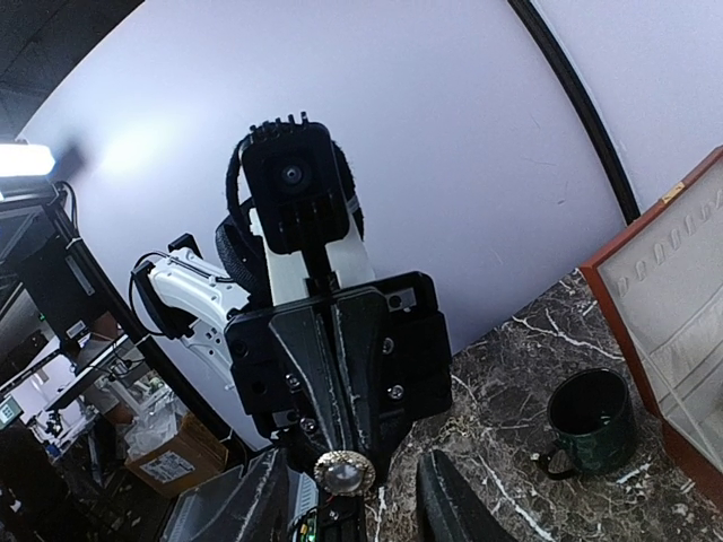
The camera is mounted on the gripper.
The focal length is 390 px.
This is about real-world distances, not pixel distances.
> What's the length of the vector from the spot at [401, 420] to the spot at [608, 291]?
approx. 228 mm
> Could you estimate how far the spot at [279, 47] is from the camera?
approx. 609 mm
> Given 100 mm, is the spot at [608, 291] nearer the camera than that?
no
